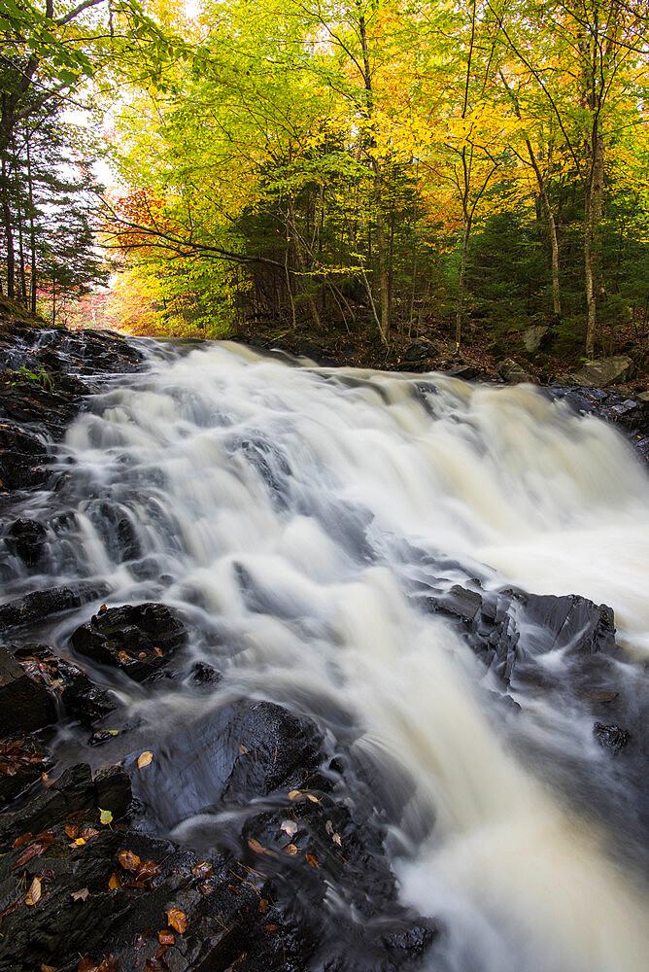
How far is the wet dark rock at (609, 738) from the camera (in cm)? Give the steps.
Endpoints: (594, 726), (626, 746)
True size ≈ 23.9 cm
Size in pixels = √((626 − 594)² + (746 − 726)²) = 38 px
Focal length ≈ 480 px
Depth = focal length × true size / size in pixels = 480 × 23.9 / 38 = 301.9 cm
